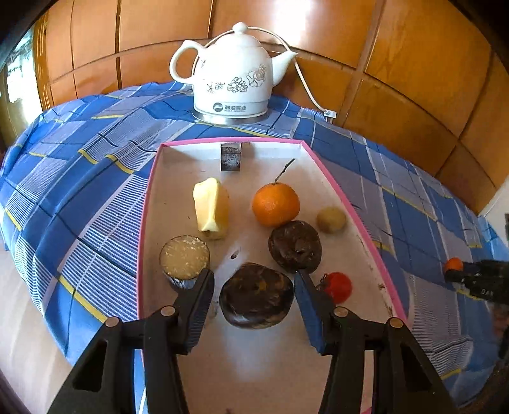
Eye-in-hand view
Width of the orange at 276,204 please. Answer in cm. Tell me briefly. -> For the orange at 276,204, the width is 4 cm.
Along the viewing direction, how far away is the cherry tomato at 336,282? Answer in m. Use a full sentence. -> The distance from the camera to the cherry tomato at 336,282 is 0.13 m.
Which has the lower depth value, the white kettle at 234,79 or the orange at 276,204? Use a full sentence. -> Of the white kettle at 234,79 and the orange at 276,204, nearest the camera position is the orange.
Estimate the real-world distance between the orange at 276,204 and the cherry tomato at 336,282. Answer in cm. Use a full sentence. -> The real-world distance between the orange at 276,204 and the cherry tomato at 336,282 is approximately 8 cm.
